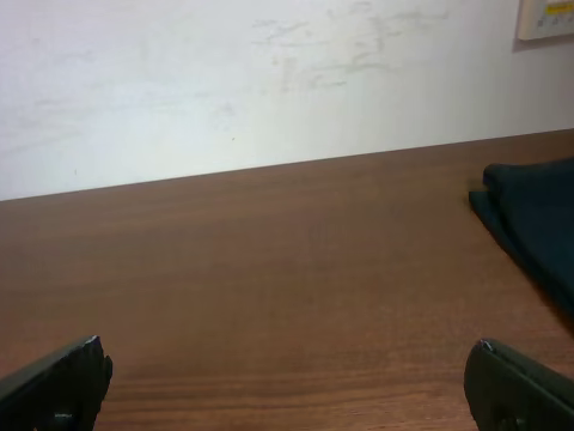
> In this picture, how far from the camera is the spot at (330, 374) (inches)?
Depth: 11.1 in.
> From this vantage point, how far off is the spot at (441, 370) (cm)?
27.3 cm or so.
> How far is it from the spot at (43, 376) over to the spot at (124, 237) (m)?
It's about 0.451 m.
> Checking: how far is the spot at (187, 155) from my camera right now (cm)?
The depth is 61.6 cm.
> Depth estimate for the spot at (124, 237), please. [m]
Around 0.492 m.
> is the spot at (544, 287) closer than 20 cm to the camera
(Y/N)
N
